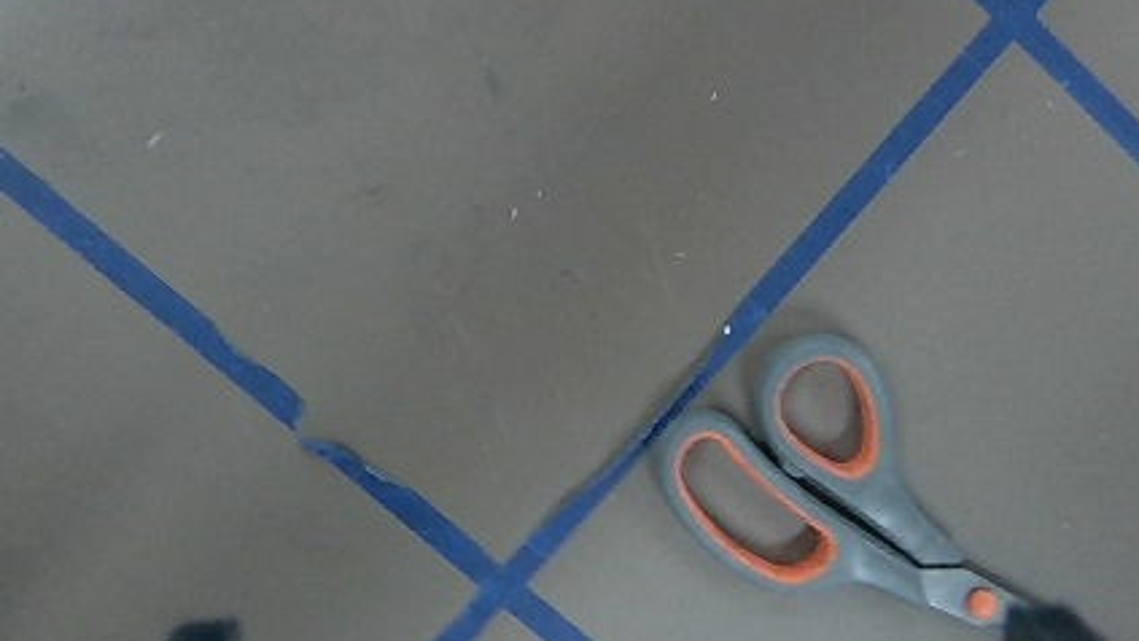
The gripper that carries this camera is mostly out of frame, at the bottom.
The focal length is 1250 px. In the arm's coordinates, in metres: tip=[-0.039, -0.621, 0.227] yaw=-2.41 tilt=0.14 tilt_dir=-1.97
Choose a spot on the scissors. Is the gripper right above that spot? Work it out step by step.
Scissors: at (868, 531)
Going straight down, the gripper lands at: (479, 344)
Offset right in the picture ≈ 0.122 m
Offset up in the picture ≈ -0.064 m
Picture right, in the arm's axes = (cos(yaw), sin(yaw)) = (cos(-2.41), sin(-2.41)) = (-0.744, -0.668)
Picture up, in the arm's axes = (-sin(yaw), cos(yaw)) = (0.668, -0.744)
Move = offset right × picture right + offset up × picture up = 0.122 × (-0.744, -0.668) + (-0.064) × (0.668, -0.744) = (-0.134, -0.034) m
Target = tip + move = (-0.039, -0.621) + (-0.134, -0.034) = (-0.173, -0.655) m
Distance to move = √((-0.134)² + (-0.034)²) = 0.138 m
Lined up (within 0.02 m)? 0.138 ≥ 0.02, so no
